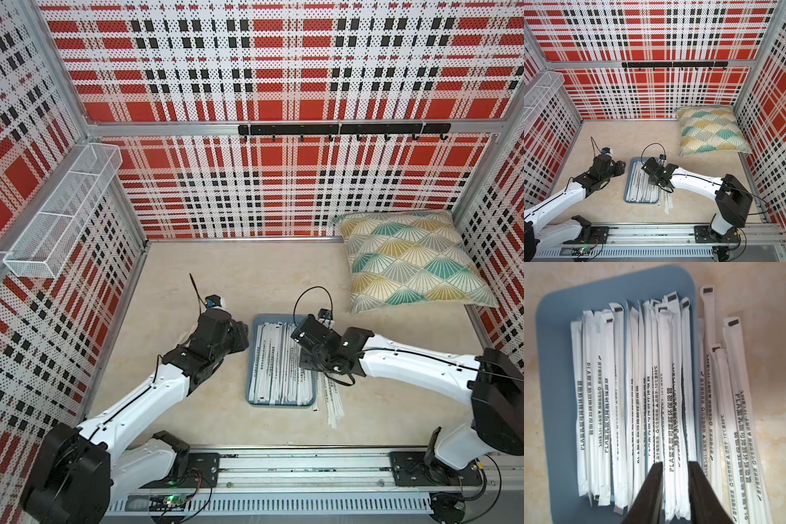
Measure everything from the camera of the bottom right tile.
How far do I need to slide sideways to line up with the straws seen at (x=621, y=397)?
Left: 6.4 cm.
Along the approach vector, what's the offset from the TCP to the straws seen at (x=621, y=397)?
9.9 cm.
